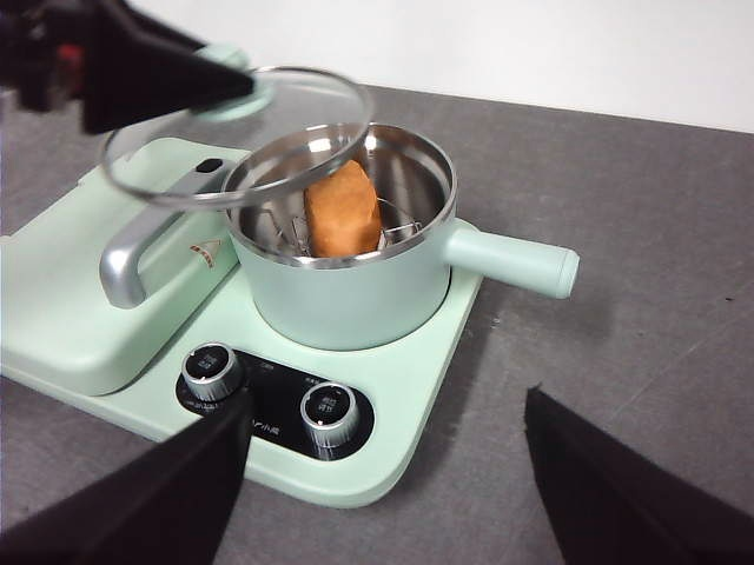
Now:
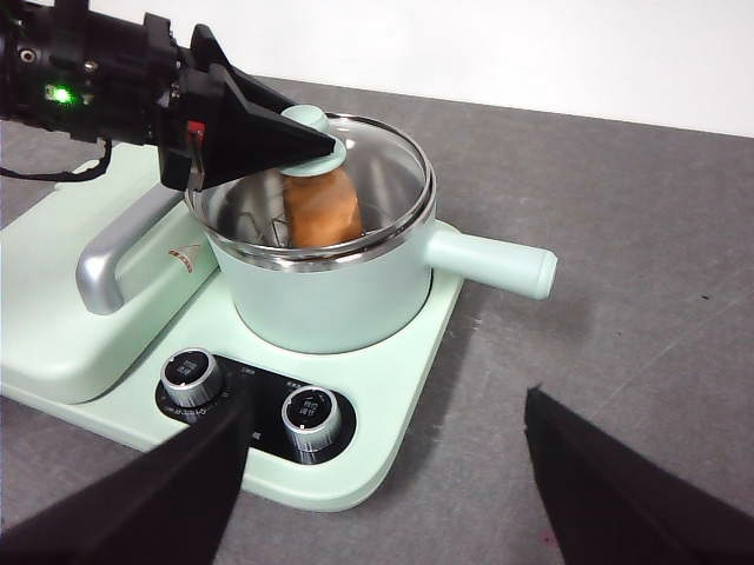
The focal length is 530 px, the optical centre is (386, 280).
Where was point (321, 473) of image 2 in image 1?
[338, 469]
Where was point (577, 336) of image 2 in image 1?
[598, 336]
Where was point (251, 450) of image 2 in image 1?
[269, 445]
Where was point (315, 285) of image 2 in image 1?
[334, 282]
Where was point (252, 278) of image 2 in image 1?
[272, 274]
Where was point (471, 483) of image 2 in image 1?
[489, 482]
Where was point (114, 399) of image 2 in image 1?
[135, 392]
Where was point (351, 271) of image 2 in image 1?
[369, 268]
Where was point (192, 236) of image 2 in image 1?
[213, 231]
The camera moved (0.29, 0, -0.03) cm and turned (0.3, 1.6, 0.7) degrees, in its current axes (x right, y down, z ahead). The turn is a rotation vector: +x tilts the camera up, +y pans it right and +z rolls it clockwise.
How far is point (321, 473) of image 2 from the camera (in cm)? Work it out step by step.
Match in image 1: (338, 469)
Lens distortion: small
Without the rotation = (338, 469) rotated by (-0.3, -1.6, -0.7) degrees = (325, 473)
Parallax in x = 325 − 321 = 4 px, too small to triangulate
Depth ≈ 30.4 cm
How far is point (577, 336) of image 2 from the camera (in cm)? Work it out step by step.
Match in image 1: (598, 336)
Lens distortion: small
Without the rotation = (598, 336) rotated by (-0.3, -1.6, -0.7) degrees = (582, 336)
Parallax in x = 582 − 577 = 5 px, too small to triangulate
Depth ≈ 43.6 cm
